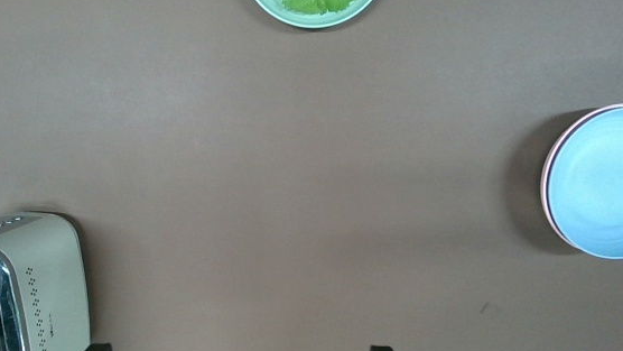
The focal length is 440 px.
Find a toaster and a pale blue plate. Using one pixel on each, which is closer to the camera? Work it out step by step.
Toaster: at (14, 264), depth ~ 48.6 cm
Pale blue plate: at (584, 175), depth ~ 58.3 cm
Compare the depths: 48.6 < 58.3
Closer to the camera: toaster
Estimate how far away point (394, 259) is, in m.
0.64
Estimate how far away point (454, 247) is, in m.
0.63
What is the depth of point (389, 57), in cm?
58.4
